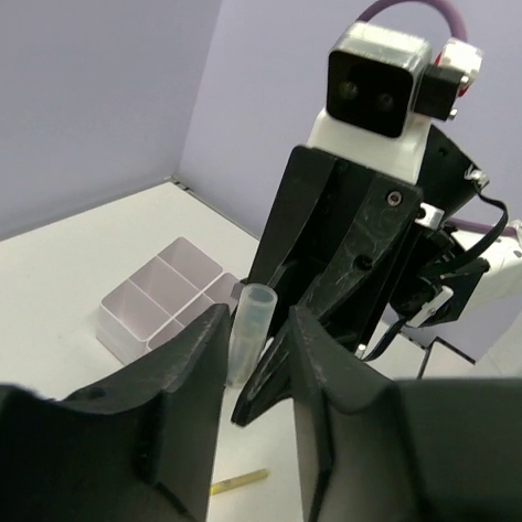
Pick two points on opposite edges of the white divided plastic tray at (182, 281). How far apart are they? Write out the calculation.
Physical size ≈ 19.6 cm
Opposite edges: (111, 349), (217, 264)
Apparent size = √((217 - 111)² + (349 - 264)²) = 136 px
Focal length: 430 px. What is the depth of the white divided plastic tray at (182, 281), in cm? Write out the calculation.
Depth = focal length · physical size / apparent size = 430 · 19.6 / 136 = 62.0 cm
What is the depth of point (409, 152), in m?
0.206
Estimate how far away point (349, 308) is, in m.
0.205
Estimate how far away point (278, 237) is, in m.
0.193
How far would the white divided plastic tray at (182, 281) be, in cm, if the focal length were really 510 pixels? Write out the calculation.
Depth = focal length · physical size / apparent size = 510 · 19.6 / 136 = 73.5 cm
